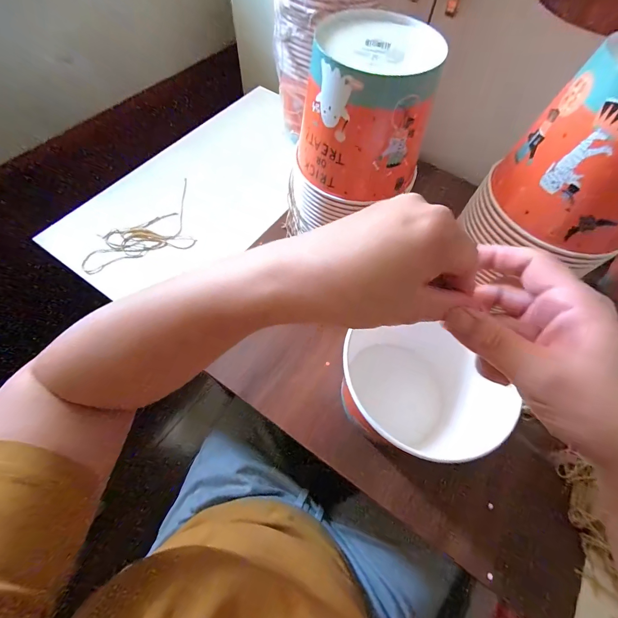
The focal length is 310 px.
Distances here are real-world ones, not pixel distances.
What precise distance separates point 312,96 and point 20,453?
38.2cm

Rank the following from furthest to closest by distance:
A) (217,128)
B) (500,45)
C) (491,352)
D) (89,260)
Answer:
(217,128) → (500,45) → (89,260) → (491,352)

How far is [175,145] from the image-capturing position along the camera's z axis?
2.008 feet

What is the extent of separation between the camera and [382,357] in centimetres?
41.6

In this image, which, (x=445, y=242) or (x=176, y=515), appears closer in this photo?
(x=445, y=242)

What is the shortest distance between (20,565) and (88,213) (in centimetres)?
52.2

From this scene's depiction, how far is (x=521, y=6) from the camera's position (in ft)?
1.581

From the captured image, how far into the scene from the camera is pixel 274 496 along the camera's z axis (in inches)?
19.90

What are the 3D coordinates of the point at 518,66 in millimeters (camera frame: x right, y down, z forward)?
(354, -410, 519)

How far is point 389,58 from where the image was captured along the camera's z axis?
305 mm

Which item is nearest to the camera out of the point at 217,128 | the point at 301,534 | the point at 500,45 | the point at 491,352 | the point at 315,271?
the point at 315,271

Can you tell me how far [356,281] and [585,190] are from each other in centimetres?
27.7

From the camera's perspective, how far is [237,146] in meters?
0.739

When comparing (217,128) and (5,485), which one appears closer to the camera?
(5,485)

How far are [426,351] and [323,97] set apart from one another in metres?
0.315

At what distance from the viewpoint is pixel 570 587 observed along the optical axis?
0.323 meters

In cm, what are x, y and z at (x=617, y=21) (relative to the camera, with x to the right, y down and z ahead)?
(38.9, -36.2, 38.6)

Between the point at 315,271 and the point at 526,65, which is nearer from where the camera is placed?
the point at 315,271

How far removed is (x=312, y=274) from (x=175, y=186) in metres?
0.626

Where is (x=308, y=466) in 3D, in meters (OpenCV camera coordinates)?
(-0.001, 0.275, 0.537)

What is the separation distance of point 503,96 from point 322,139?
431 millimetres

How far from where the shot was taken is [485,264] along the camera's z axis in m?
0.195

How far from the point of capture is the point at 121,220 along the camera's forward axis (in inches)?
22.59
